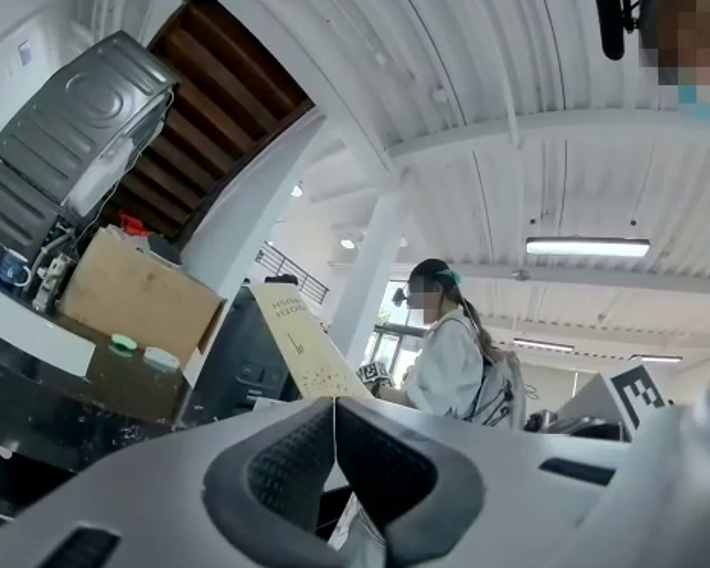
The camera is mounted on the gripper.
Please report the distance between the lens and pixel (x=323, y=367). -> 0.15 m
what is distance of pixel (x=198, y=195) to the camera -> 1.91 m
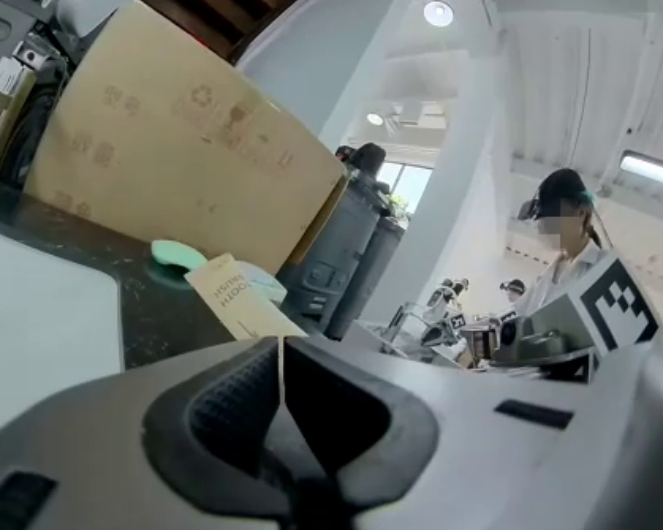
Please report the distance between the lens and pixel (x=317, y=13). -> 0.95 m
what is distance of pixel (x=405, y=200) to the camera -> 4.48 m
